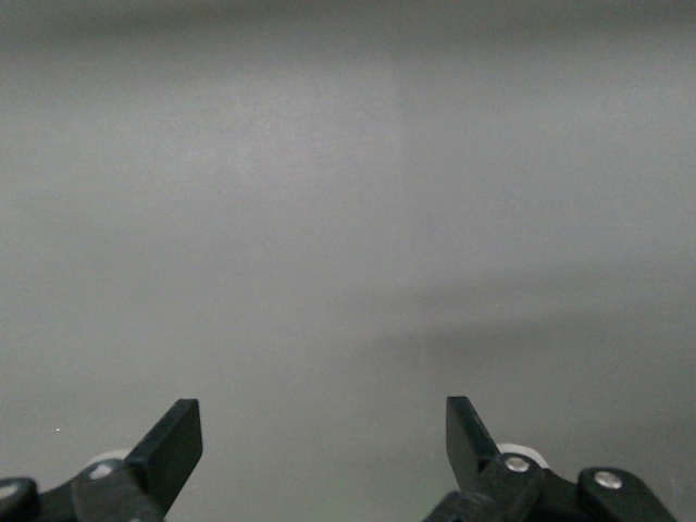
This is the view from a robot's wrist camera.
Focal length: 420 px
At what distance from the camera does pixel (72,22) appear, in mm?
About 543 mm.
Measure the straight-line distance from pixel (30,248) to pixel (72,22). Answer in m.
About 0.310 m.
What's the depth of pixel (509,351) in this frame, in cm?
About 60.4 cm.
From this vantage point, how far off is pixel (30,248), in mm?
About 593 mm.
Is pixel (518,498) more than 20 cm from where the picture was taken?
No.
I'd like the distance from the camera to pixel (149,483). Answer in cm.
About 11.6 cm.
